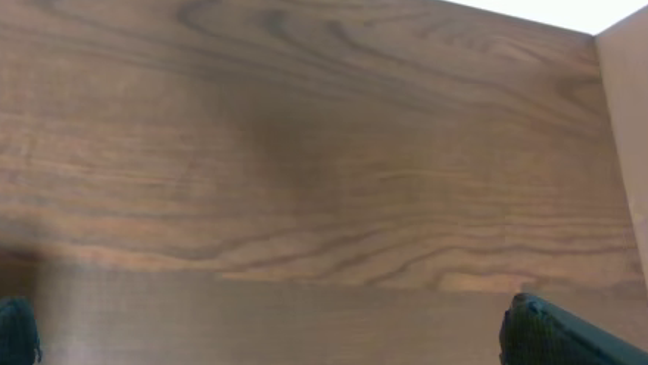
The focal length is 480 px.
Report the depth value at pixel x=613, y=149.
approx. 64.5 cm
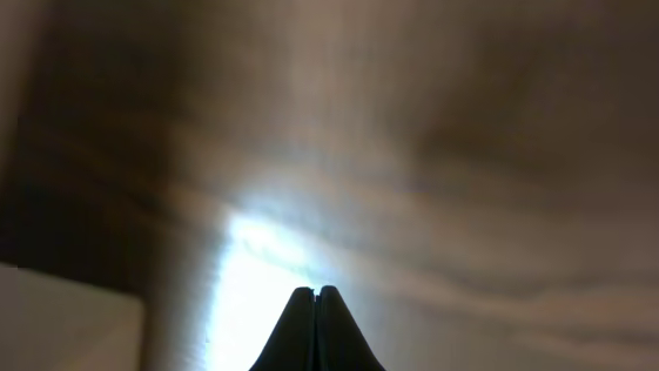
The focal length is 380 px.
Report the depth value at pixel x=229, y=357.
approx. 17.5 cm
